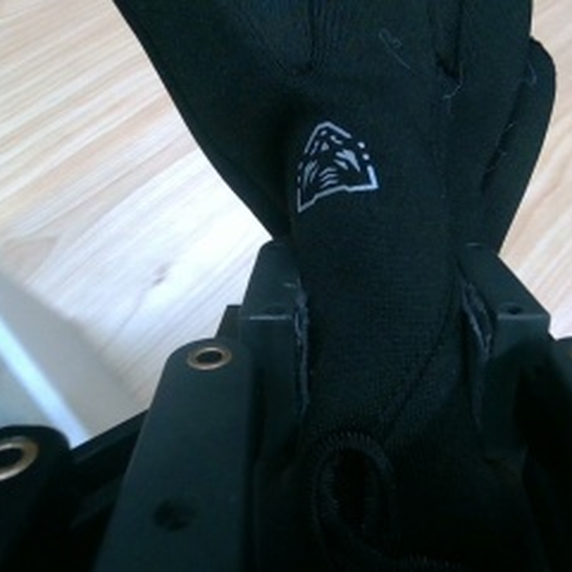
Where along the depth axis is the small white emblem, counting from the camera? I need it in inches. Round it. Answer: 4 in
Let me know the depth of the glove. I need it in inches. Round it. Answer: 4 in
Check whether the small white emblem measures more than 1 in from side to side. Reply YES or NO. Answer: NO
